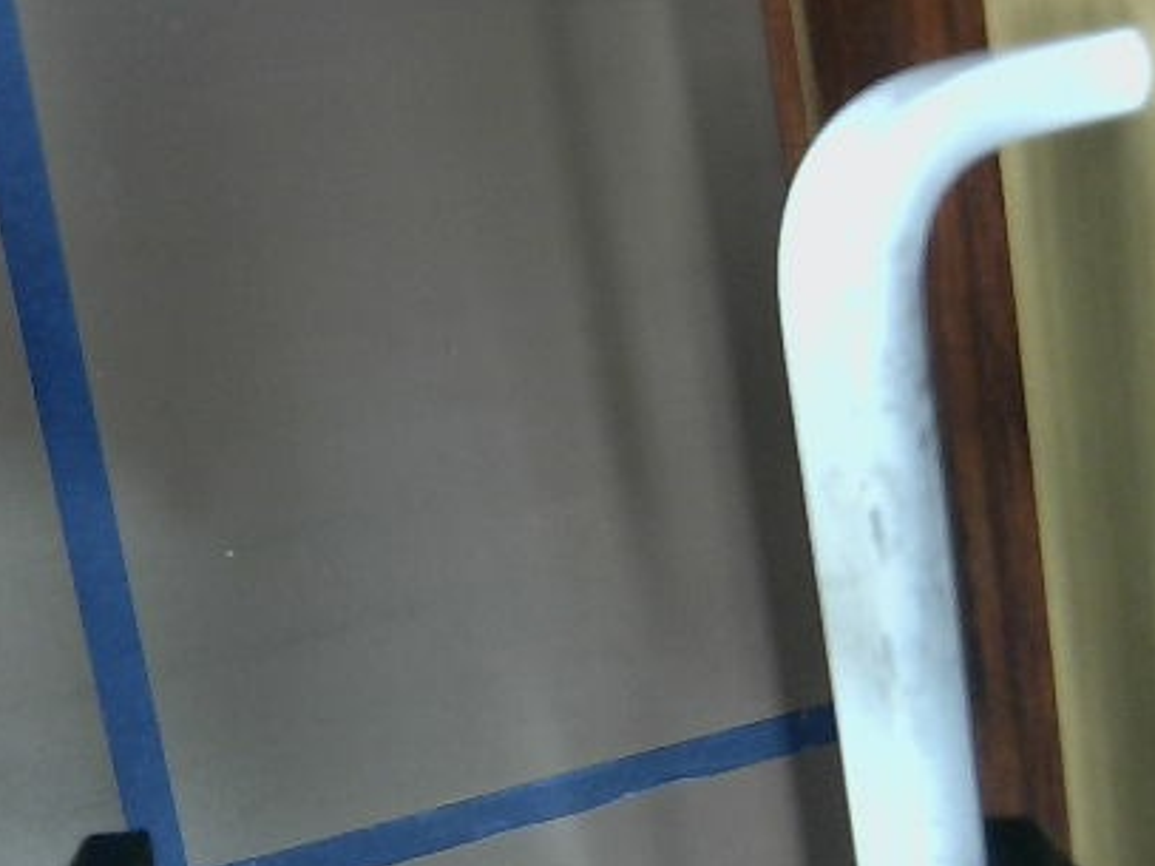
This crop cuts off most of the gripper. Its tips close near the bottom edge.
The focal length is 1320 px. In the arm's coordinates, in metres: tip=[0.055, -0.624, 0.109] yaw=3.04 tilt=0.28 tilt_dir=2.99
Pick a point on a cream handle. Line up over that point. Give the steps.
Cream handle: at (869, 435)
Going straight down, the gripper lands at: (355, 600)
Gap right in the picture ≈ 0.026 m
Gap up in the picture ≈ 0.055 m
Picture right, in the arm's axes = (cos(yaw), sin(yaw)) = (cos(3.04), sin(3.04)) = (-0.995, 0.101)
Picture up, in the arm's axes = (-sin(yaw), cos(yaw)) = (-0.101, -0.995)
Move = gap right * picture right + gap up * picture up = 0.026 * (-0.995, 0.101) + 0.055 * (-0.101, -0.995) = (-0.031, -0.052) m
New position = tip + move = (0.055, -0.624) + (-0.031, -0.052) = (0.024, -0.676) m
Length of the move = sqrt((-0.031)^2 + (-0.052)^2) = 0.061 m
Lined up already (within 0.02 m)? 0.061 >= 0.02, so no
